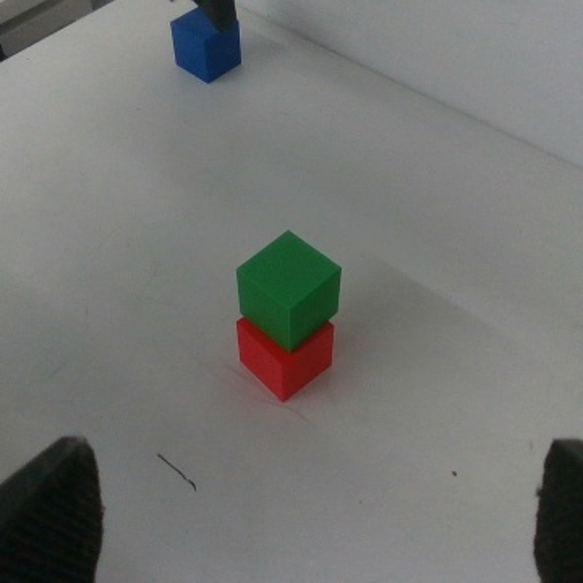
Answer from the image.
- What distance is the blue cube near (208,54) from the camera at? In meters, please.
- 0.752 m.
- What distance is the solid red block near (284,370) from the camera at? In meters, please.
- 0.506 m.
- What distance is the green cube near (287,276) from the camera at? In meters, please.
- 0.472 m.
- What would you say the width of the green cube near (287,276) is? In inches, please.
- 2.7 in.
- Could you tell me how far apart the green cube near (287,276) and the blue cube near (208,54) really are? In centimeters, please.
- 37.3 cm.
